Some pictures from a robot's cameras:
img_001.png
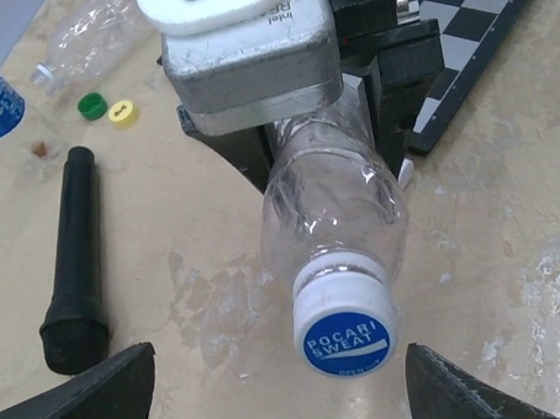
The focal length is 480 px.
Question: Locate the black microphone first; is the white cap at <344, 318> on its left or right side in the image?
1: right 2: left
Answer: 1

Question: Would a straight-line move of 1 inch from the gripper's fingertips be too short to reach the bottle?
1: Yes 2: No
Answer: 1

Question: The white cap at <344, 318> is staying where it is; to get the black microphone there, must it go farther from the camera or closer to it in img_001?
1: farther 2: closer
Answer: 2

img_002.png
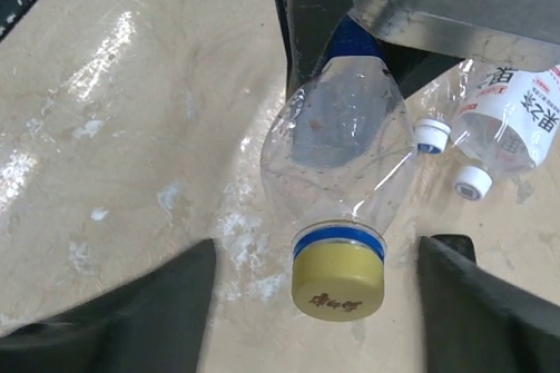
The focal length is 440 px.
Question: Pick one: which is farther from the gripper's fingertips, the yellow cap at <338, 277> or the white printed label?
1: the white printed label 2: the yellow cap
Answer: 1

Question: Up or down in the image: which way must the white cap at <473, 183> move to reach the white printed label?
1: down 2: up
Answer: 2

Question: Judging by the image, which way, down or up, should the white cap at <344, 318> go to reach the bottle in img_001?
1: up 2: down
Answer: 1

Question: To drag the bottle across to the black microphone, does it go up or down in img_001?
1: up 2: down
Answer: 2

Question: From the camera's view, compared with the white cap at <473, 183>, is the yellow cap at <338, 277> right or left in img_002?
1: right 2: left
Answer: 2

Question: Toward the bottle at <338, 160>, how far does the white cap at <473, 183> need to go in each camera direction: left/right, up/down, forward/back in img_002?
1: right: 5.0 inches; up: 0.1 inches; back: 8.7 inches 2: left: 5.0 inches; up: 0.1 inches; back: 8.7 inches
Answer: 2

